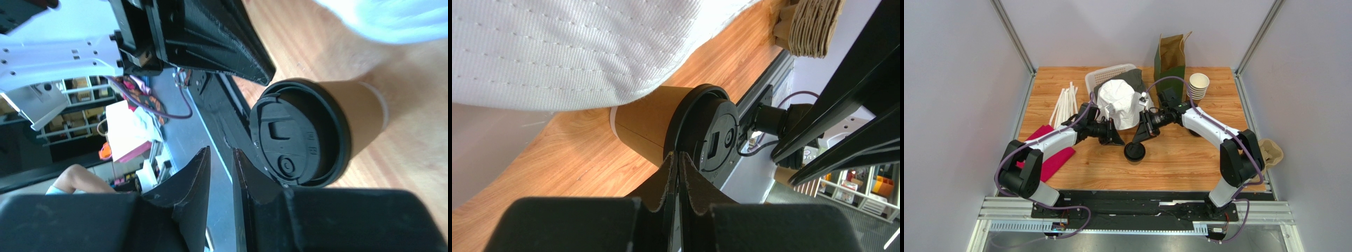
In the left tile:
Let me know the depth of the lid at pixel 294,134. No need to be exact.

161 mm

What is the Euclidean distance between the lid at pixel 294,134 and point 266,116? No need to be exact.

28 mm

Pick the nearer of point 266,116 and point 198,12.

point 198,12

